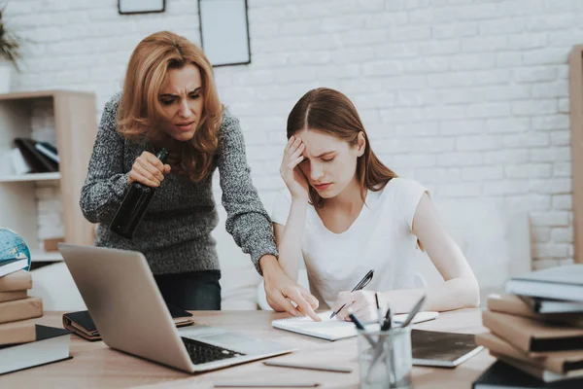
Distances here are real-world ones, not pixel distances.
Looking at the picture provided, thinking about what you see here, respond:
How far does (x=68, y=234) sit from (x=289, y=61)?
139 cm

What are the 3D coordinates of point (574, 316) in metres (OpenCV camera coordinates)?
(0.35, 0.15, 0.78)

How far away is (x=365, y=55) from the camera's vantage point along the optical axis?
308 centimetres

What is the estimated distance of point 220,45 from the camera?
3.20 meters

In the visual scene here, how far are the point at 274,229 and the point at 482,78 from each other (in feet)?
5.34

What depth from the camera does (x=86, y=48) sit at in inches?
131

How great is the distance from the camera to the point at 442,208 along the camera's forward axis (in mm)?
2857

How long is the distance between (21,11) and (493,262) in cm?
273

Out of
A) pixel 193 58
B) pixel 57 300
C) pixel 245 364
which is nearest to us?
pixel 245 364

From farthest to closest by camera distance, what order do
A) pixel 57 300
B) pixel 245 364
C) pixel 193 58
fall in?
pixel 57 300, pixel 193 58, pixel 245 364

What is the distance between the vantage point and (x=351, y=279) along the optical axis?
1726mm

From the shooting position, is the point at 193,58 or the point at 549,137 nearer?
the point at 193,58

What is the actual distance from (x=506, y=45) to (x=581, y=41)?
33 cm

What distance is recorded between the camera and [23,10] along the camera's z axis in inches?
133

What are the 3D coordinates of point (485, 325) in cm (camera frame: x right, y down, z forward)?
(28, 19, 90)

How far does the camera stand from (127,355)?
3.72 ft

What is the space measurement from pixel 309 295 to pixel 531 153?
196 cm

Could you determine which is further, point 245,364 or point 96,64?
point 96,64

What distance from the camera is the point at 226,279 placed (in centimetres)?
284

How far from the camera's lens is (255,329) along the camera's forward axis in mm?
1289

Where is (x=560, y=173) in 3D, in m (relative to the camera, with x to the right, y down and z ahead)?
(1.26, -0.10, 2.92)

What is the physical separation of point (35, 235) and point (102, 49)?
42.2 inches
